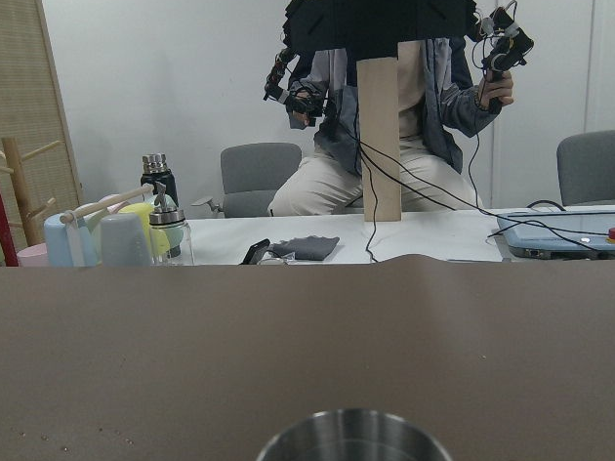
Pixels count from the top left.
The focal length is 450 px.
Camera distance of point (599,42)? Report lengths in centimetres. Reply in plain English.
Seen from the camera, point (599,42) lies at a depth of 211.1 cm.
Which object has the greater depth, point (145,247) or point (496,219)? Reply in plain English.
For point (145,247) versus point (496,219), the deeper object is point (496,219).
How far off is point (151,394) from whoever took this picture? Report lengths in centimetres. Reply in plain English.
The camera depth at point (151,394) is 33.7 cm.
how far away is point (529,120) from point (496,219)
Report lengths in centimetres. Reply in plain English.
Taking depth into account, point (496,219) and point (529,120) are 142.4 cm apart.
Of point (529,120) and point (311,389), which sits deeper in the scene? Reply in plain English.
Of point (529,120) and point (311,389), the more distant from the viewpoint is point (529,120).
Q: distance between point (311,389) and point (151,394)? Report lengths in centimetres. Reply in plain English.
Point (311,389) and point (151,394) are 12.0 cm apart.
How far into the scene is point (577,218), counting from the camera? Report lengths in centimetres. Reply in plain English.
By my estimate, point (577,218) is 93.2 cm from the camera.
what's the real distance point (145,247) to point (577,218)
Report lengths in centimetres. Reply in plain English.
The 3D distance between point (145,247) and point (577,218) comes to 83.8 cm.
